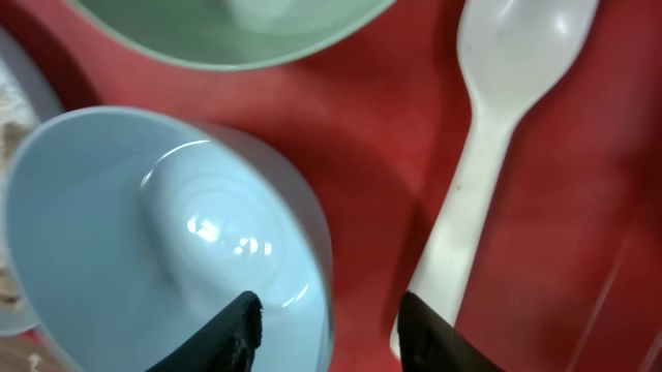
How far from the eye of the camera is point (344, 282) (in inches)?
5.78

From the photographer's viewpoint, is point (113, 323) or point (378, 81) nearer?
point (378, 81)

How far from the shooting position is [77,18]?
142mm

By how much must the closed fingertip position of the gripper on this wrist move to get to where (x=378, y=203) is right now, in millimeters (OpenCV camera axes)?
(20, -28, 38)

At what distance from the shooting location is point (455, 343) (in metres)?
0.06

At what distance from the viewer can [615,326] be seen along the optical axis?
4.82 inches

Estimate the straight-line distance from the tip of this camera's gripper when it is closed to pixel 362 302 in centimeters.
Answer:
5.8

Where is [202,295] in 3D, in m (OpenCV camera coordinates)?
(-0.061, 0.054, 0.163)

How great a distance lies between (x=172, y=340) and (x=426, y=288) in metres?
0.12

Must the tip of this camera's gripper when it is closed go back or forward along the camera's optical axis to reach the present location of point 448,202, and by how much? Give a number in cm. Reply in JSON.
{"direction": "forward", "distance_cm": 2.4}

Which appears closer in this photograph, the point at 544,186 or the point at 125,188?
the point at 544,186

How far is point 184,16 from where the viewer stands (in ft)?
0.36

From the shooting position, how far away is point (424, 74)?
0.12 m

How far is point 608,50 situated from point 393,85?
0.215ft

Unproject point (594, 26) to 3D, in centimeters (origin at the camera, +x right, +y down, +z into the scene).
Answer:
(8.1, -4.8, 10.1)

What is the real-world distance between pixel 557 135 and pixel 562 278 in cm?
5.4

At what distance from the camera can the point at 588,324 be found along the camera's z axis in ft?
0.41

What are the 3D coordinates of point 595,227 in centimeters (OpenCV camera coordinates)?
(9.4, 1.5, 11.7)

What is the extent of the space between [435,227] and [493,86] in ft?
0.17

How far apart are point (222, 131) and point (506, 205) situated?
0.11 metres

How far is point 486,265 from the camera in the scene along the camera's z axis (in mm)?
130

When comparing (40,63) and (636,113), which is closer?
(636,113)

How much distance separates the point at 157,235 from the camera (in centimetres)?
15.9

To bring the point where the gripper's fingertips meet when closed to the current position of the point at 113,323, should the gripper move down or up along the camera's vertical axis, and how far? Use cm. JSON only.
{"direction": "down", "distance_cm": 2.5}

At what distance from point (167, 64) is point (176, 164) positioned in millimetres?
42
